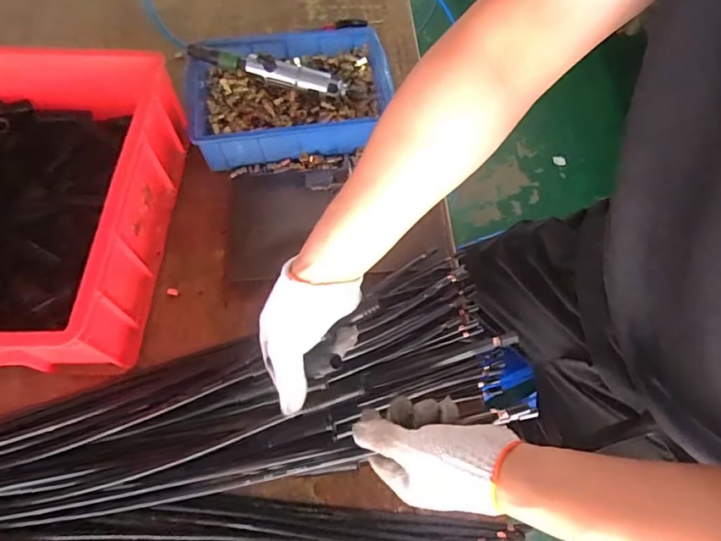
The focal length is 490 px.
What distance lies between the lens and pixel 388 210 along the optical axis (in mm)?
421

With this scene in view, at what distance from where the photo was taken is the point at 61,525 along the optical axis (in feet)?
1.787

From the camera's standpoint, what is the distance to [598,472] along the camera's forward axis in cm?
36.3

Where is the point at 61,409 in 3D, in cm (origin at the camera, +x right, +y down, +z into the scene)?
(-33.3, 15.3, 59.0)

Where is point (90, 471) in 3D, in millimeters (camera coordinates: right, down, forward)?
(-285, 211, 561)

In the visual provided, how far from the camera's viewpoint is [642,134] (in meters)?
0.291

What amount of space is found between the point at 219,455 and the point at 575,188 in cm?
167.9

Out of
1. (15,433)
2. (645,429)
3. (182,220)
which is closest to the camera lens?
(645,429)

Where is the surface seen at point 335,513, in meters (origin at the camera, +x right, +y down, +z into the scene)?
(-0.025, 0.262, 0.559)

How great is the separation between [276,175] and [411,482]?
1.569 ft

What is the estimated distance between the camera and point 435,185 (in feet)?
1.367

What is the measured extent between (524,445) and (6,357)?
1.690 ft

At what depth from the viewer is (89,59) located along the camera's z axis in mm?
676

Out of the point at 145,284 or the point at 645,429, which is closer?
the point at 645,429

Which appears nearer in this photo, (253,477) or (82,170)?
(253,477)

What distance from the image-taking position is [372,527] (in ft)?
1.799

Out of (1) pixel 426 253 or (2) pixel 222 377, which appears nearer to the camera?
(2) pixel 222 377

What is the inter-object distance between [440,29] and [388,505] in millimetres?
1860

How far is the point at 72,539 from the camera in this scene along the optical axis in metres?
0.543

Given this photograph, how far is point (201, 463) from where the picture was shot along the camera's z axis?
530 millimetres

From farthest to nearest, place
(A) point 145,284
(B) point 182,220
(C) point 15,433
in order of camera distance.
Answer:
(B) point 182,220 → (A) point 145,284 → (C) point 15,433

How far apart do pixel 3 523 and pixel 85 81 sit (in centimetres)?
54.6

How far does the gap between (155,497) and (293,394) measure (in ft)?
0.657
